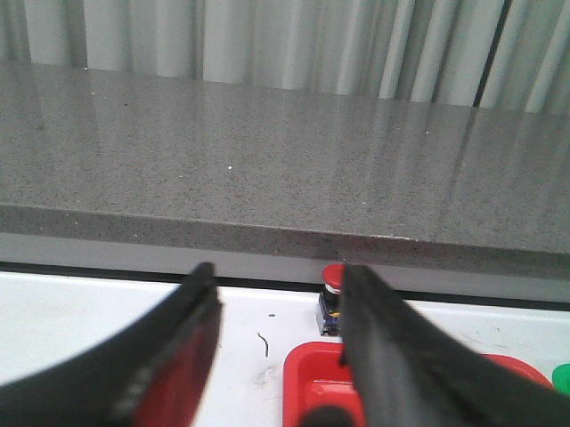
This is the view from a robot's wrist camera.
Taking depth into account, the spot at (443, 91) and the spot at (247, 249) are 84 centimeters apart.
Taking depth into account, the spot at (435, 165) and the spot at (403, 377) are 71 centimeters apart.
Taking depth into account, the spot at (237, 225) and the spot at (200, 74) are 74 centimeters apart.
